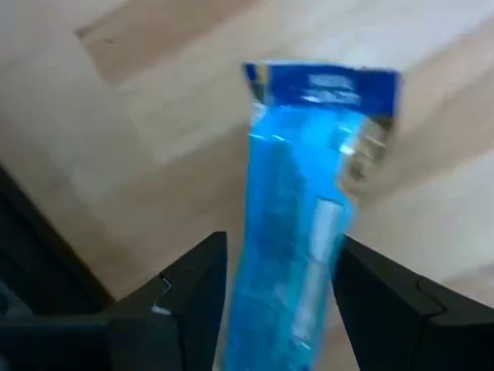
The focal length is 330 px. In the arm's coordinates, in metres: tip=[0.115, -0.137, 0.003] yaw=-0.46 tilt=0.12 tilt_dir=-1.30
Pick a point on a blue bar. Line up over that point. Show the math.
Blue bar: at (302, 221)
Where the gripper would land: (278, 247)
Gap right in the image ≈ 0.004 m
Gap up in the image ≈ 0.017 m
Image right, in the arm's axes = (cos(yaw), sin(yaw)) = (cos(-0.46), sin(-0.46)) = (0.896, -0.444)
Image up, in the arm's axes = (-sin(yaw), cos(yaw)) = (0.444, 0.896)
Move = gap right × image right + gap up × image up = 0.004 × (0.896, -0.444) + 0.017 × (0.444, 0.896) = (0.011, 0.013) m
New position = tip + move = (0.115, -0.137) + (0.011, 0.013) = (0.126, -0.124) m
Length of the move = √(0.011² + 0.013²) = 0.017 m
Already lined up (within 0.02 m)? 0.017 < 0.02, so yes
